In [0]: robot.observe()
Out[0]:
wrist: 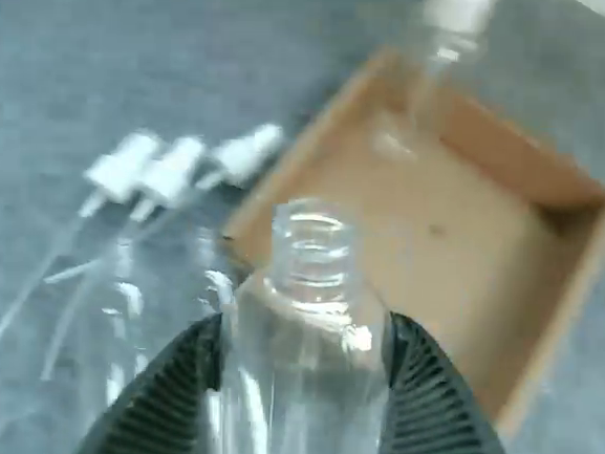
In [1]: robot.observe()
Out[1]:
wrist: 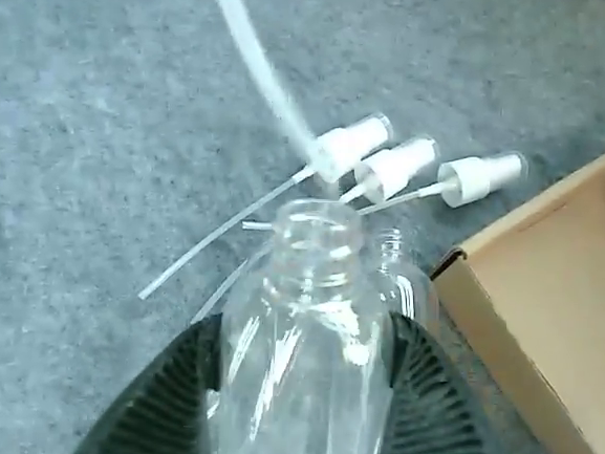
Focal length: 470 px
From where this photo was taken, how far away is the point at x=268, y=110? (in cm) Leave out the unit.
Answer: 26
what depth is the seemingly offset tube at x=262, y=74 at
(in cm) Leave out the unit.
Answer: 26
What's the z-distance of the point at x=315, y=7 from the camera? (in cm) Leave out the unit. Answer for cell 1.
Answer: 29
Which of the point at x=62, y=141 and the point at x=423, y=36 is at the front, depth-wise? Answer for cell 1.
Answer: point at x=62, y=141
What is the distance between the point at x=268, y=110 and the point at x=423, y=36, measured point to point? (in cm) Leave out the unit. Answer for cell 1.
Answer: 11
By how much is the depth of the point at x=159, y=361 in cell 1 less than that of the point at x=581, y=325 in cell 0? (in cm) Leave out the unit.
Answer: 16
